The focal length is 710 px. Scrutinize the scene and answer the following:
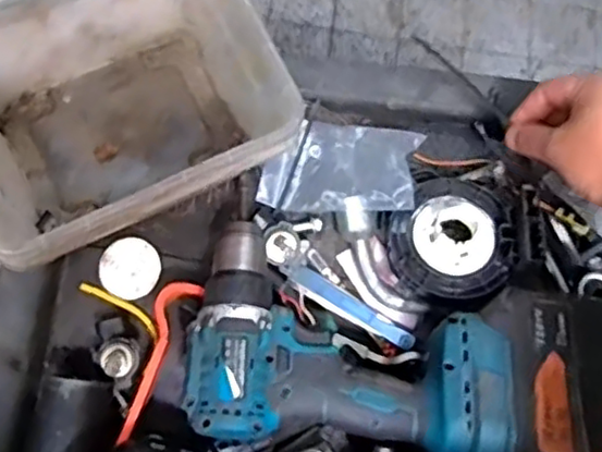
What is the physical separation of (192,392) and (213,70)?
0.774 feet

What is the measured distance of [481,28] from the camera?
169.4cm

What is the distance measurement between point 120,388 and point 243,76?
23.6 cm

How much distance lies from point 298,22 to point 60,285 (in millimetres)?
1264

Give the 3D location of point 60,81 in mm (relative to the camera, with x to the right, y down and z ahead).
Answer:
(-184, -110, 515)

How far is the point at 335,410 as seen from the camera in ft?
1.531

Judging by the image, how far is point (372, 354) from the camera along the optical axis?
53.6 centimetres

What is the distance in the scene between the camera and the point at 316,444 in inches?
19.97

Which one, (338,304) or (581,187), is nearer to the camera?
(581,187)

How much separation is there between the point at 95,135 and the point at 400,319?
26.8 cm

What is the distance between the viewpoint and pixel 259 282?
48.7 centimetres

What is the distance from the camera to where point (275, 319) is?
18.89 inches

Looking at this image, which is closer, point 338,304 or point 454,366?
point 454,366

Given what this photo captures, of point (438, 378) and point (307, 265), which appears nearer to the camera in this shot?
point (438, 378)

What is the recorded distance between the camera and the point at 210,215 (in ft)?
1.835

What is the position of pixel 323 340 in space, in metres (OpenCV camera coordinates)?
(0.014, 0.074, 0.487)

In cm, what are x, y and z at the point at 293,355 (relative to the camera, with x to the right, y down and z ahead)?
(-0.6, 8.2, 47.1)

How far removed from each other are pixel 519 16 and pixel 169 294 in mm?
1450

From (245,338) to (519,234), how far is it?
0.202 metres

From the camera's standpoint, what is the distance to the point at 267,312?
1.573ft

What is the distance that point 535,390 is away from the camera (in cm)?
45.8
